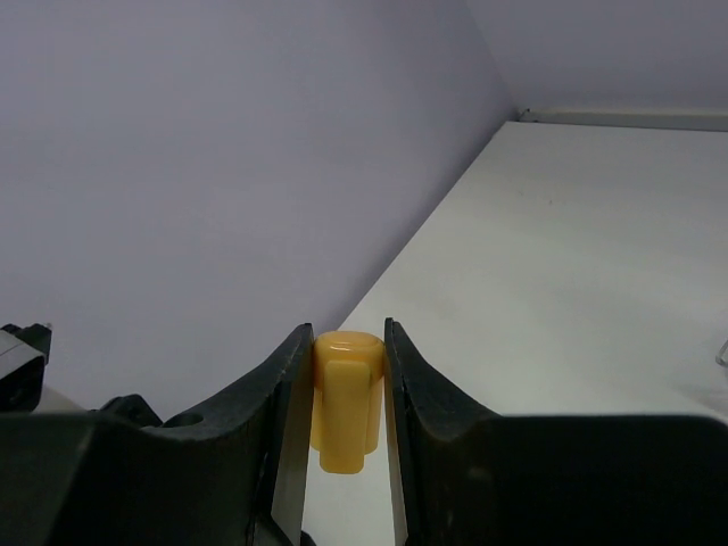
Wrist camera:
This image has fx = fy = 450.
How big is the depth gap between pixel (518, 93) and pixel (601, 145)? Answer: around 14.8 centimetres
How big is the depth gap between pixel (336, 307) and pixel (670, 364)? Answer: around 32.4 centimetres
How big is the depth gap between pixel (309, 274) and pixel (26, 350)? Answer: around 48.1 centimetres
Say how far pixel (336, 307) is from pixel (628, 255). Answer: around 41.1 centimetres
What's the straight distance from pixel (601, 145) over to pixel (518, 93)? Answer: around 20.5 centimetres
